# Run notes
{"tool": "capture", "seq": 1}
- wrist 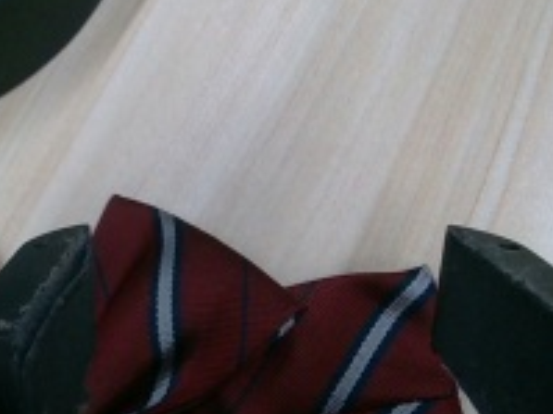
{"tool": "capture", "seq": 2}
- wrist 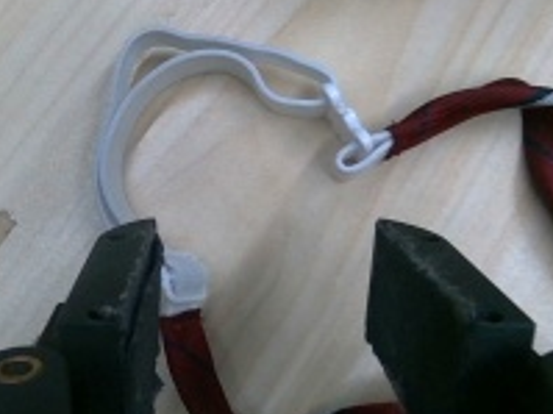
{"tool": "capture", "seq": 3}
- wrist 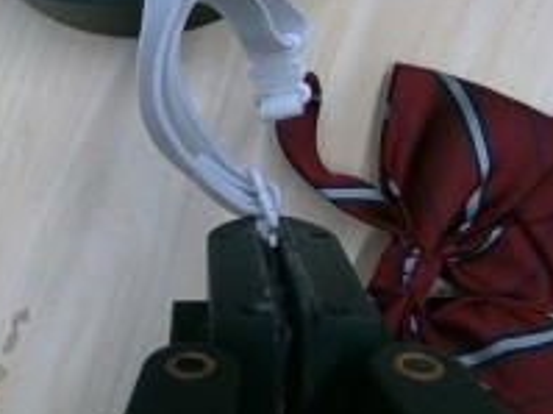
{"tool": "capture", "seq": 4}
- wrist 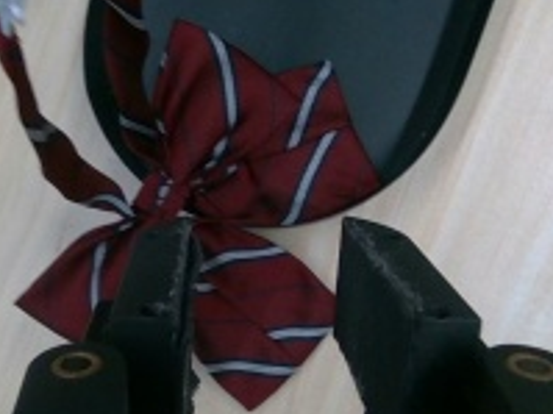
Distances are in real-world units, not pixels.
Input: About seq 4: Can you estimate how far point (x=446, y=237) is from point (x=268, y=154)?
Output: 82 mm
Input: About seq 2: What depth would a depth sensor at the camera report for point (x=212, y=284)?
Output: 139 mm
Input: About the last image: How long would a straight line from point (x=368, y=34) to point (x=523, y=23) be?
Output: 62 mm
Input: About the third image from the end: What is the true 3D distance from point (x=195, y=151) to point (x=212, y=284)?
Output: 32 mm
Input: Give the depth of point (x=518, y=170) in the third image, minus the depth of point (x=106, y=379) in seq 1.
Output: 64 mm
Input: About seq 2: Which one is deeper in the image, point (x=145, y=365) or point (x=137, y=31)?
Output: point (x=137, y=31)
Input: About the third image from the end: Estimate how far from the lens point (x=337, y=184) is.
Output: 144 mm
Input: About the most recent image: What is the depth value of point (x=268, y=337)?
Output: 256 mm
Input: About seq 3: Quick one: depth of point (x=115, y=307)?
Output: 210 mm
